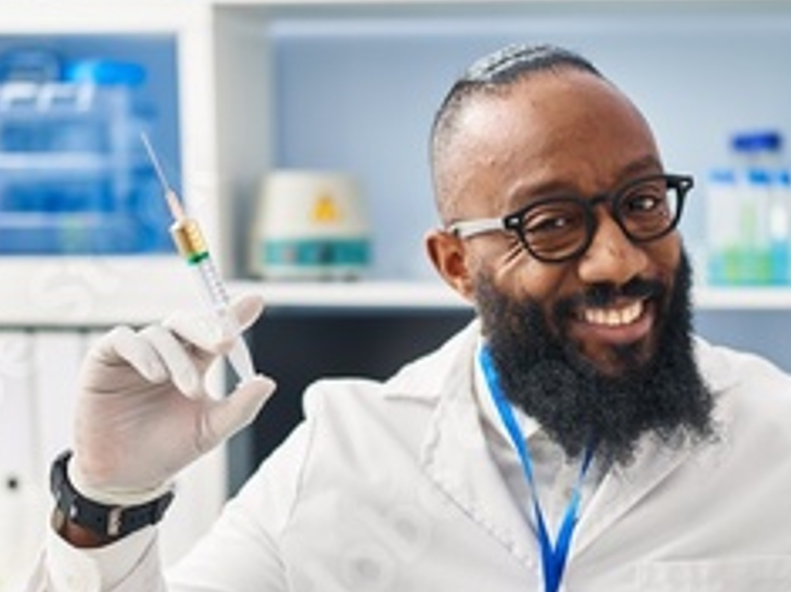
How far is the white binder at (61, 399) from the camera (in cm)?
238.5
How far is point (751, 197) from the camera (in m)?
2.389
